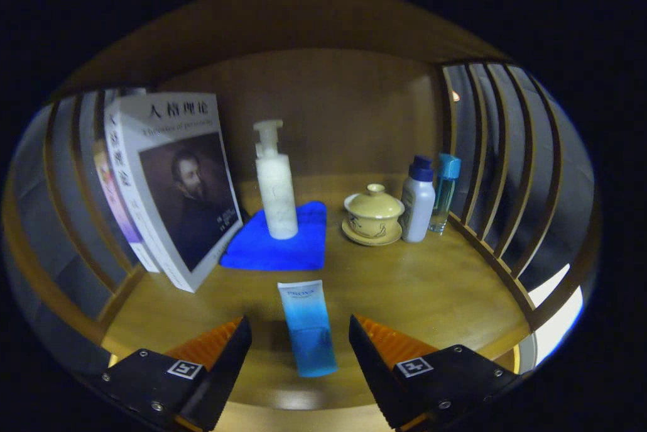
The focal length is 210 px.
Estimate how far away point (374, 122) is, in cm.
27.2
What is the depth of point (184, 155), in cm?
19.2
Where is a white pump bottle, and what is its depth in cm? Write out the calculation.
Pixel: (276, 182)
Edge pixels: (258, 182), (291, 177)
Size in the image = √((291 - 258)² + (182 - 177)²) = 33 px
Physical size ≈ 4.1 cm
Depth = focal length × physical size / size in the image = 210 × 4.1 / 33 = 26.1 cm
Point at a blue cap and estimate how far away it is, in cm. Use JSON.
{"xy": [421, 171], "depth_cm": 20.9}
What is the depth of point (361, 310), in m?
0.187
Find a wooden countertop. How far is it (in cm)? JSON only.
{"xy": [430, 295], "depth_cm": 18.4}
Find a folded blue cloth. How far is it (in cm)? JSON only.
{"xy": [278, 242], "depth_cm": 27.0}
